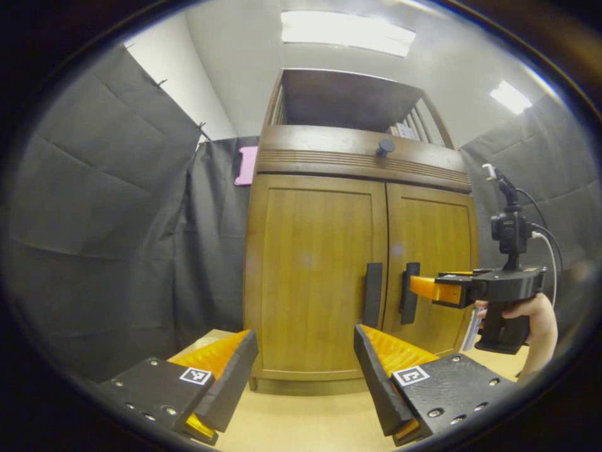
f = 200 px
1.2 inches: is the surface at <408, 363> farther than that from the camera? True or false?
true

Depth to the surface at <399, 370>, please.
2.5 inches

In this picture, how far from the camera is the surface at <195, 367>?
2.7 inches

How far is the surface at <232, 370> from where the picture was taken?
2.9 inches

